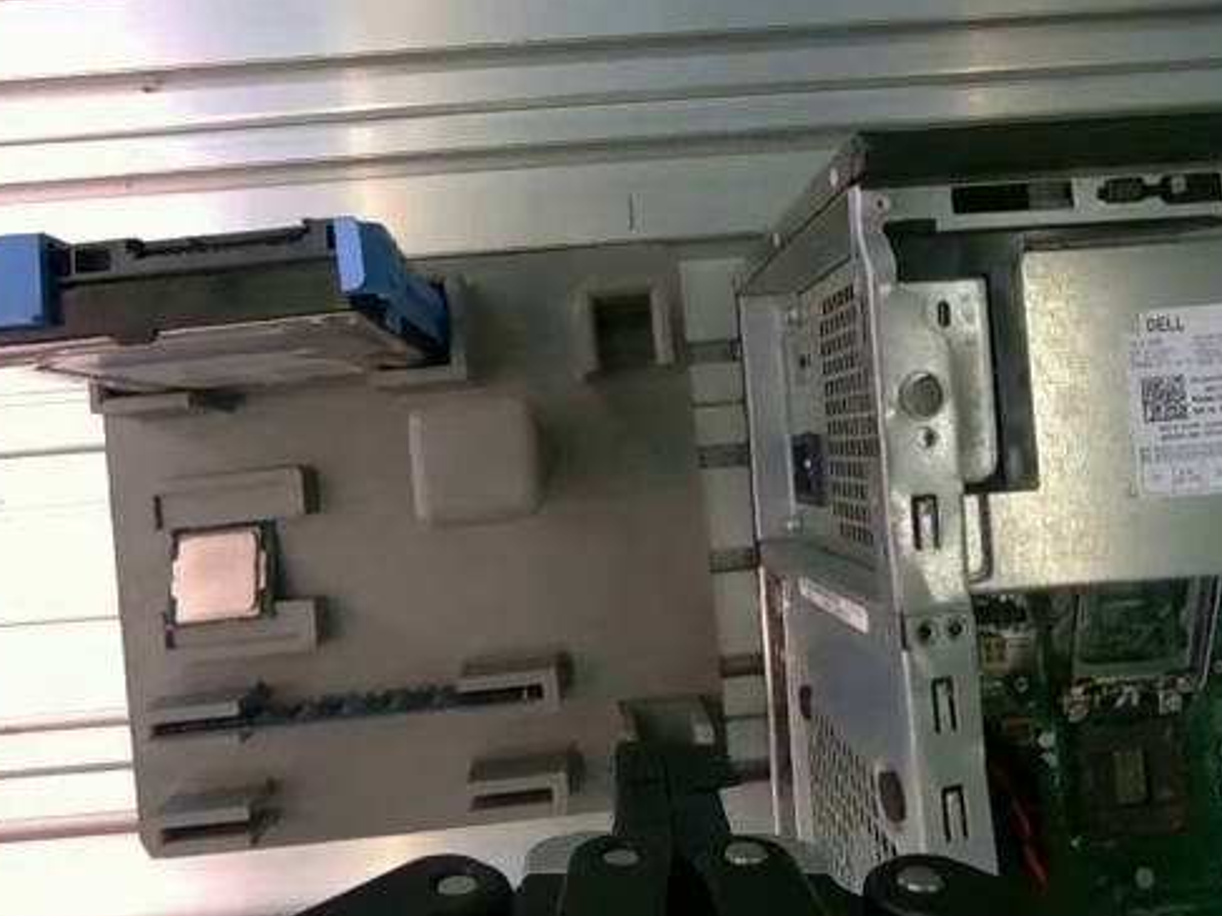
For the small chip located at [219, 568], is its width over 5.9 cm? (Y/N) N
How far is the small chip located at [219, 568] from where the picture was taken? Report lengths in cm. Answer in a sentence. From where the picture was taken, the small chip located at [219, 568] is about 35.7 cm away.
